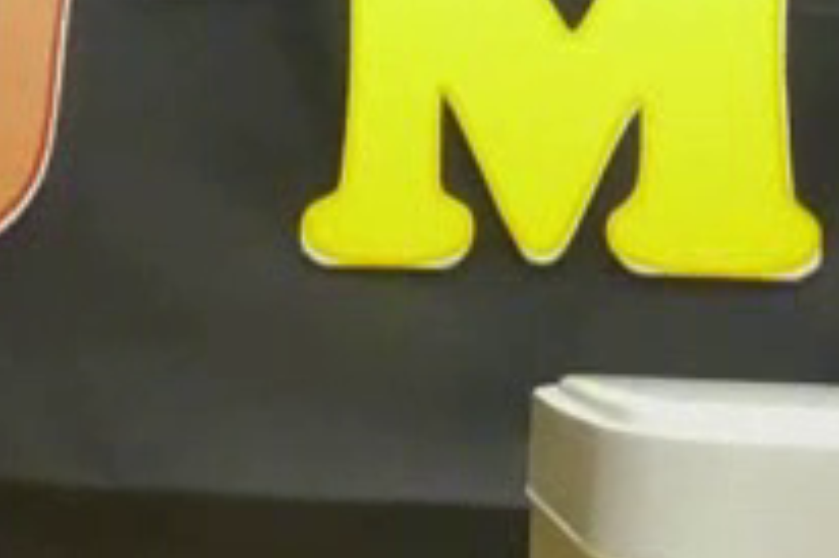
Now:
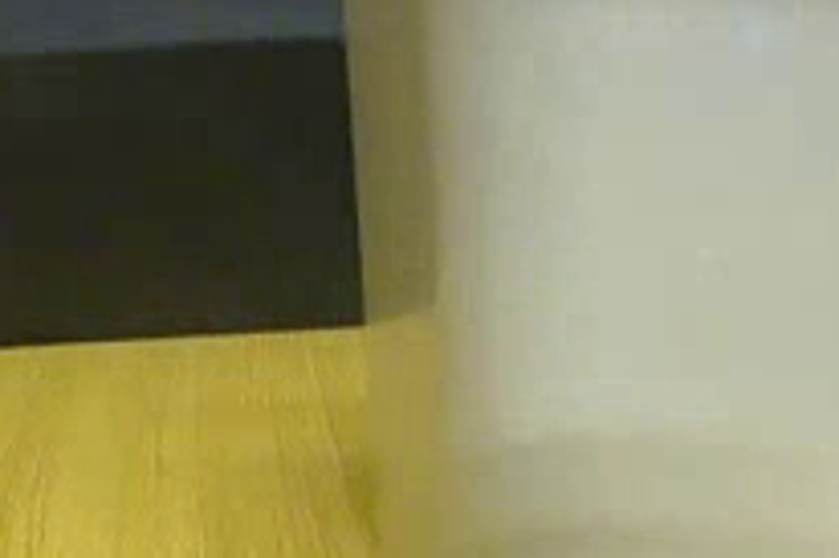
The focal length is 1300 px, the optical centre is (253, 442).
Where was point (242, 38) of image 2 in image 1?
[438, 501]
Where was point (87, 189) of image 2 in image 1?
out of view
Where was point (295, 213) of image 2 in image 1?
out of view
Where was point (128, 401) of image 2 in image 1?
out of view
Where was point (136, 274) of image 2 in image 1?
out of view
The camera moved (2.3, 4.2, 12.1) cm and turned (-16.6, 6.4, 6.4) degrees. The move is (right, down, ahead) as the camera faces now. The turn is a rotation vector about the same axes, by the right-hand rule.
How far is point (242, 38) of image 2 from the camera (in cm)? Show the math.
In image 1: (438, 501)
Lens distortion: too large to triangulate
Estimated depth ~ 70.9 cm
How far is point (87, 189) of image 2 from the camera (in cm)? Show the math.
In image 1: out of view, so can't triangulate
Estimated depth ~ 72.9 cm
